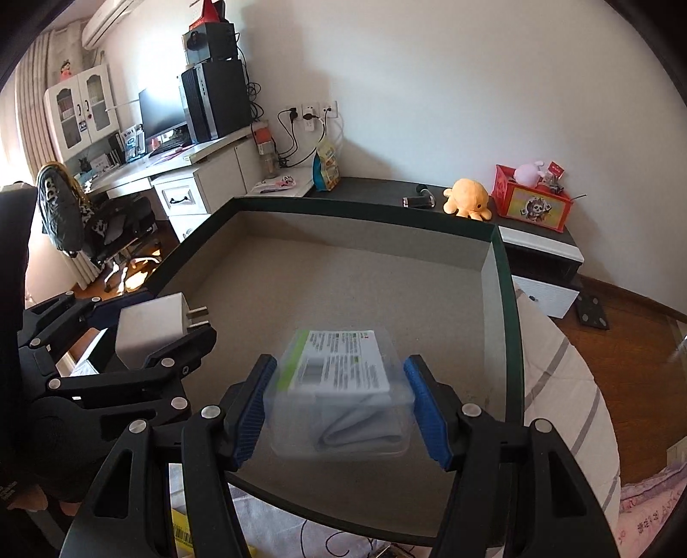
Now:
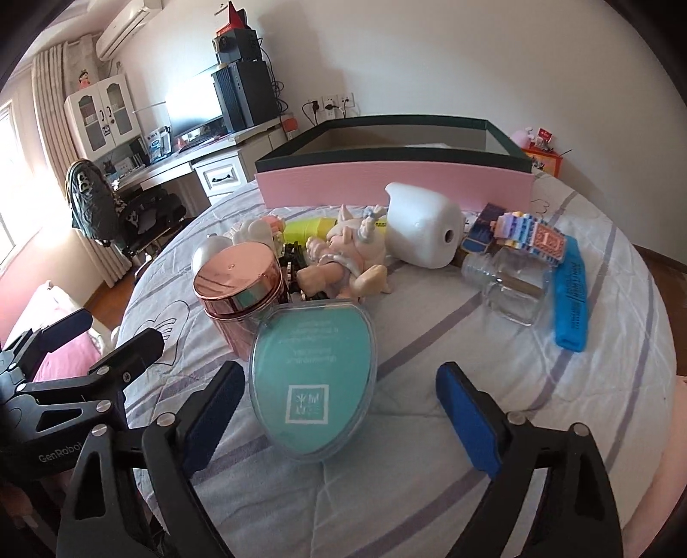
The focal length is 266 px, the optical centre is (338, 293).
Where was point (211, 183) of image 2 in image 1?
[170, 203]
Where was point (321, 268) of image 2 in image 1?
out of view
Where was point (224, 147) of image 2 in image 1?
[180, 165]
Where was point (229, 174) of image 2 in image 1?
[186, 196]
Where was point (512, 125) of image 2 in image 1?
[518, 155]
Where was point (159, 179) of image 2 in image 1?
[122, 190]
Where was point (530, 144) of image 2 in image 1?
[538, 181]
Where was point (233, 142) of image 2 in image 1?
[188, 162]
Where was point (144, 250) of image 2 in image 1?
[112, 259]
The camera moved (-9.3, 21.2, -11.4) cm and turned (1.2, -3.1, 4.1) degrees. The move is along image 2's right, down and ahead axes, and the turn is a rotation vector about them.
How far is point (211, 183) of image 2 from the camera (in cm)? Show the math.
Same point in image 1: (170, 203)
Lens distortion: too large to triangulate
Depth ≈ 109.9 cm
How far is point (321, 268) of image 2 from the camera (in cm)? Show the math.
Same point in image 1: out of view, so can't triangulate
Depth ≈ 13.7 cm
